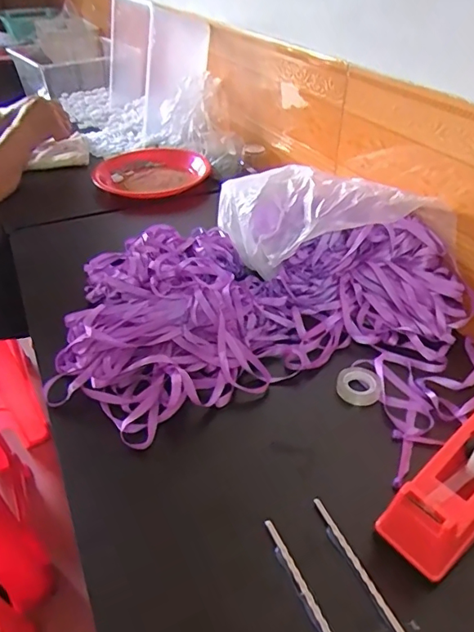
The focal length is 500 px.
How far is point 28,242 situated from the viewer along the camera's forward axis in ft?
3.035

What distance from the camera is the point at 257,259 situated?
721 mm

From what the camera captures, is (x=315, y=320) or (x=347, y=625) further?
(x=315, y=320)

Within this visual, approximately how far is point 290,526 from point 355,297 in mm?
327

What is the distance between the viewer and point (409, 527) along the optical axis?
385 mm

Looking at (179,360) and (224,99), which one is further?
(224,99)

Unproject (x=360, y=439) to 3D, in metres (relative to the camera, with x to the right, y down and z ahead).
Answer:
(0.128, 0.128, 0.519)

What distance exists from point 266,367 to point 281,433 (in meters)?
0.112

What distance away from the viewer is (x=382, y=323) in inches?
25.40

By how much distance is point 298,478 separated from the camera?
18.62 inches

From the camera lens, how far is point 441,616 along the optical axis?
0.380m

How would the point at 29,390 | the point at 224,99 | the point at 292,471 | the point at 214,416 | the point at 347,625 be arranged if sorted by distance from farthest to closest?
the point at 29,390
the point at 224,99
the point at 214,416
the point at 292,471
the point at 347,625

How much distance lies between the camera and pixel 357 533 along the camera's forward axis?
1.418 ft

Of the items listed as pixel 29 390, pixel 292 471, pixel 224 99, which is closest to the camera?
pixel 292 471

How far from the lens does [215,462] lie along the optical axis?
1.603ft

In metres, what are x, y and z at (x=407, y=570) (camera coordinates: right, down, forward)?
(0.138, 0.207, 0.409)

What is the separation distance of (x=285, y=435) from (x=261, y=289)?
0.247 meters

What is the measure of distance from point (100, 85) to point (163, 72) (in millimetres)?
649

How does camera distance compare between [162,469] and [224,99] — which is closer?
[162,469]

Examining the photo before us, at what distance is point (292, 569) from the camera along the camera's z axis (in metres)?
0.403

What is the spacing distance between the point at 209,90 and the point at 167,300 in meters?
0.738

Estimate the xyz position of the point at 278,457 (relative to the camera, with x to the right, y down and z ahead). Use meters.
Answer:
(0.040, 0.138, 0.492)

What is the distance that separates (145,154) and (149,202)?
0.258 meters
